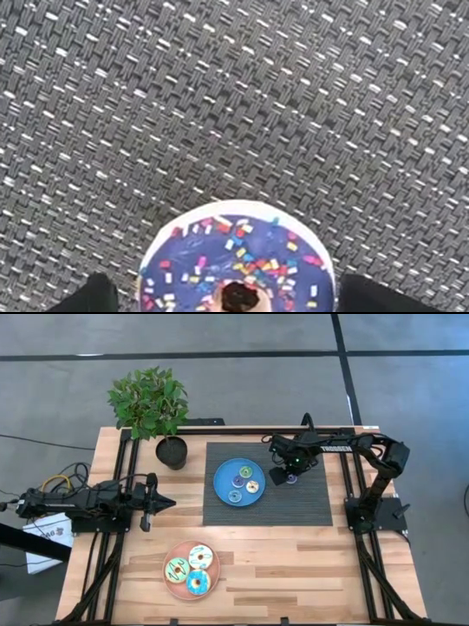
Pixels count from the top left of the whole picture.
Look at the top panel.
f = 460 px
Q: In this image, how far are the gripper's fingertips from the mini donut located at [238, 297]?
A: 0.3 in
